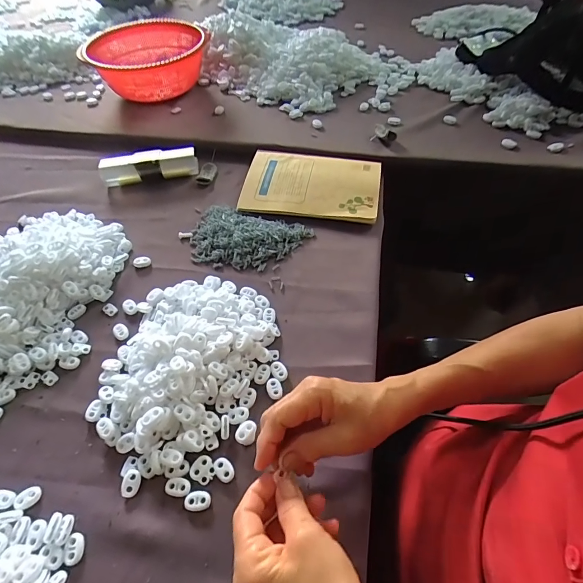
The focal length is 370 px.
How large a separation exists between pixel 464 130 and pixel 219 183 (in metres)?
0.441

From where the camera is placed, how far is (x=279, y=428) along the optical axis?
28.3 cm

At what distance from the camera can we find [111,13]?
115.0 centimetres

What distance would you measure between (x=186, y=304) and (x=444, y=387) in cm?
29.1

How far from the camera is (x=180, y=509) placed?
328 millimetres

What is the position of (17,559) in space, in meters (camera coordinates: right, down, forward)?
(-0.223, 0.218, 0.303)

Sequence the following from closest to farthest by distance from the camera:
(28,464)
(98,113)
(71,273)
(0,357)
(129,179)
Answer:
(28,464) → (0,357) → (71,273) → (129,179) → (98,113)

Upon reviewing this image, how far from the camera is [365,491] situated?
33.4cm

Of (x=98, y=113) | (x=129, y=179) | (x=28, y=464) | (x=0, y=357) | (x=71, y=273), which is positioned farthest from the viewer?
(x=98, y=113)

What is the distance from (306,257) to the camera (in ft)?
1.663

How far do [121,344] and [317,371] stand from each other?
0.753ft

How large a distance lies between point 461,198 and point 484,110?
9.04 inches

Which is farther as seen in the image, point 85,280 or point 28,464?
point 85,280

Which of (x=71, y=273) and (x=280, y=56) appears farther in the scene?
(x=280, y=56)

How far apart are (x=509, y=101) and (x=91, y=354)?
811 mm

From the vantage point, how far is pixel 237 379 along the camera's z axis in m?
0.393

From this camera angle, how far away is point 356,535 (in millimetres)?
314

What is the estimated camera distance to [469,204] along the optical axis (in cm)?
63.0

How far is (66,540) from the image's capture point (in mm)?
314

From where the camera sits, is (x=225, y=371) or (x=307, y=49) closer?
(x=225, y=371)

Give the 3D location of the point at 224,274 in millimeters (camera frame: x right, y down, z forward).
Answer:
(-89, -22, 496)

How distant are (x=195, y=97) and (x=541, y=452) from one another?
2.738ft

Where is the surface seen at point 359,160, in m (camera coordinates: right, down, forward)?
(0.112, -0.217, 0.617)
